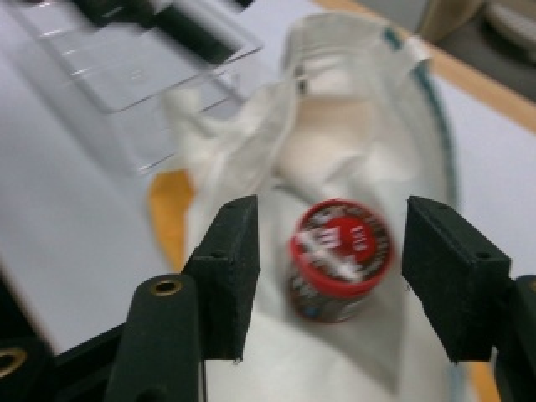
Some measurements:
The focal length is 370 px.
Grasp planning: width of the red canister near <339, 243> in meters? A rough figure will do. 0.06 m.
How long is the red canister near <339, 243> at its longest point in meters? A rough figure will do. 0.09 m.
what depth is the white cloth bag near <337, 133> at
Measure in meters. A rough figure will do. 0.31 m.
